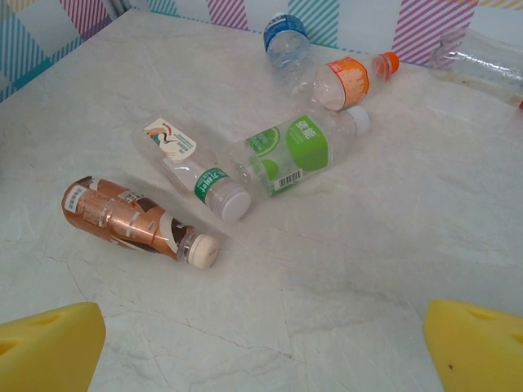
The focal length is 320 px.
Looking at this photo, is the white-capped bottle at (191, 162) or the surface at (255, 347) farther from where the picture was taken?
The white-capped bottle at (191, 162).

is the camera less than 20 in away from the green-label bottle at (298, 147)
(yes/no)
Yes.

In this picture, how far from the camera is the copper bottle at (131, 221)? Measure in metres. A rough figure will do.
0.31 m.

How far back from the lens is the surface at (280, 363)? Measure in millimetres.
269 mm.

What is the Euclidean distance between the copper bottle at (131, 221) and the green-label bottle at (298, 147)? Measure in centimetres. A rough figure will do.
18 cm.

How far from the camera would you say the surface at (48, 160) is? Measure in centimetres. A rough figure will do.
45 cm.

